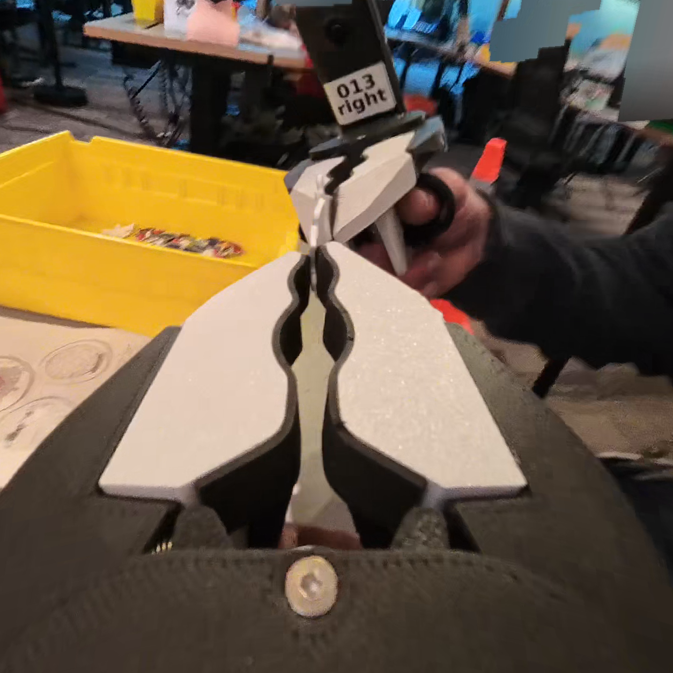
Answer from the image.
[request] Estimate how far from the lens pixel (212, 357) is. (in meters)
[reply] approximately 0.085 m
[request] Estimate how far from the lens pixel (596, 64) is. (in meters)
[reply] approximately 2.751 m
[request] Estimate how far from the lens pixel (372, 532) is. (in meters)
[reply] approximately 0.289 m
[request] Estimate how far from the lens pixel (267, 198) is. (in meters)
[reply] approximately 0.486 m
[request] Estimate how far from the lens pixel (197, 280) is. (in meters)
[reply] approximately 0.328 m
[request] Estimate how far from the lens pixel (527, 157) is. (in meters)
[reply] approximately 2.315 m
